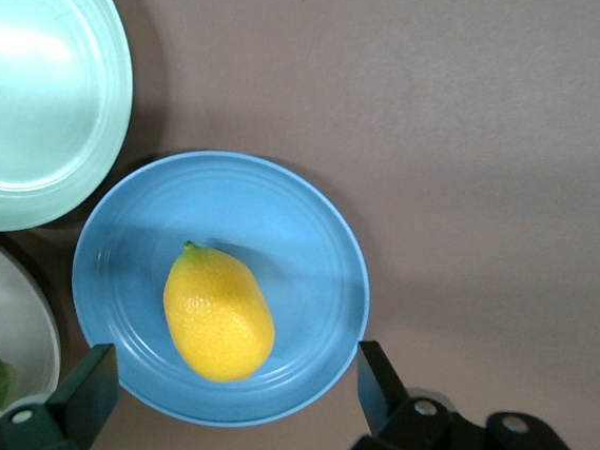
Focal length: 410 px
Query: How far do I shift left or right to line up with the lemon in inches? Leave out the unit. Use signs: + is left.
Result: +0.6
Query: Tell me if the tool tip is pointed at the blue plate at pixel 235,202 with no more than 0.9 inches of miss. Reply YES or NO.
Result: NO.
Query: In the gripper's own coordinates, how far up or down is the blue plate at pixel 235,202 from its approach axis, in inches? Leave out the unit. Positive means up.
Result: +1.8
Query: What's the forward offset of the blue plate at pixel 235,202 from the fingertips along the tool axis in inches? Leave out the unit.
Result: 4.3
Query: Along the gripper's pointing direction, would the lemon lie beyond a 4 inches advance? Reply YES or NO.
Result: NO.
